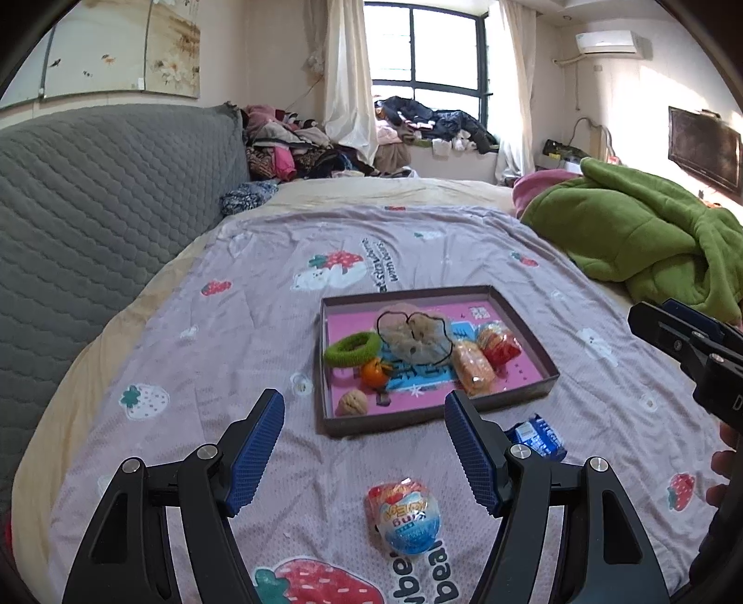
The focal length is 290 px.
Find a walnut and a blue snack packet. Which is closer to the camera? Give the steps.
Walnut: pixel (352, 402), depth ~ 29.9 cm
Blue snack packet: pixel (537, 436), depth ~ 24.5 cm
Compare the depths: 24.5 < 29.9
Answer: blue snack packet
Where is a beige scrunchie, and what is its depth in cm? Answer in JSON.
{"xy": [413, 335], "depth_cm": 38.6}
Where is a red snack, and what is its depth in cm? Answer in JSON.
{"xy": [499, 343], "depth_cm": 33.9}
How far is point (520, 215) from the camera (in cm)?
82.2
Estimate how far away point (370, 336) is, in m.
0.365
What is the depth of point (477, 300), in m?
0.484
